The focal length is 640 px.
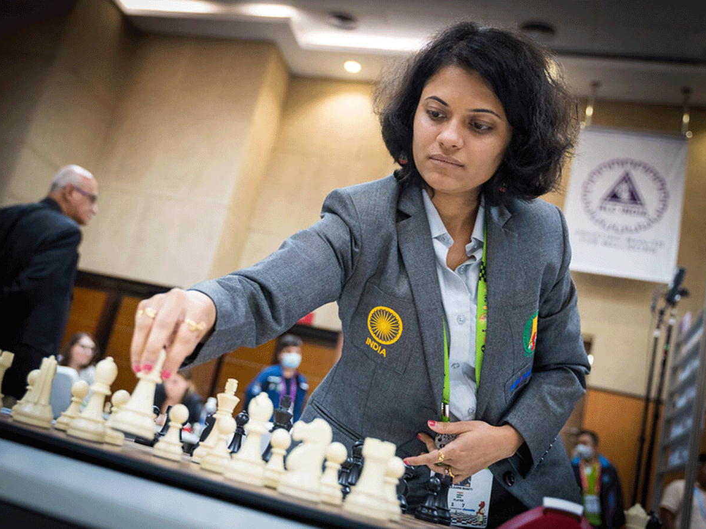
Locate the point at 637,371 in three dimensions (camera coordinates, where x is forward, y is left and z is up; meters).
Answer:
(6.77, -3.01, -1.13)

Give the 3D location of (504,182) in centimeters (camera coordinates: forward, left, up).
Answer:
(120, -28, 15)

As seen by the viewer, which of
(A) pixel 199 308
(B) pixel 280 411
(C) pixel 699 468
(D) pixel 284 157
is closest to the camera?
(A) pixel 199 308

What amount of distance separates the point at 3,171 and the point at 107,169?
4.14 ft

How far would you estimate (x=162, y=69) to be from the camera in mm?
7987

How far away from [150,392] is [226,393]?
0.32 m

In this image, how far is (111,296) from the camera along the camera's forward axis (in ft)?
24.1

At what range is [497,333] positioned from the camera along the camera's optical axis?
1.06 metres

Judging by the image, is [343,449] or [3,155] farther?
[3,155]

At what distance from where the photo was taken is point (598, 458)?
5350 mm

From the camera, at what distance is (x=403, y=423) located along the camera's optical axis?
105 cm

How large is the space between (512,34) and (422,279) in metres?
0.47

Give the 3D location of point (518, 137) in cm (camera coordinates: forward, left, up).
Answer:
(117, -30, 23)

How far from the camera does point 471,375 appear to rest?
1.09 metres

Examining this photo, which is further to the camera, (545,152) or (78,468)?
(545,152)

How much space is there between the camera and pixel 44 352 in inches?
92.3

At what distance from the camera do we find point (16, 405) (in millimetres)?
785

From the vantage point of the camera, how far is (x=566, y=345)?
46.5 inches

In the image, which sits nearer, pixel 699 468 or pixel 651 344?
pixel 699 468

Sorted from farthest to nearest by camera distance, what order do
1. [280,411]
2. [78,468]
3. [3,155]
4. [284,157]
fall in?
[284,157]
[3,155]
[280,411]
[78,468]

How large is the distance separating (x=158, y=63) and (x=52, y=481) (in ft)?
27.1

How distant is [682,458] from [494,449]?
4145 mm

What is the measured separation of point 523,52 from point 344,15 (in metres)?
6.28
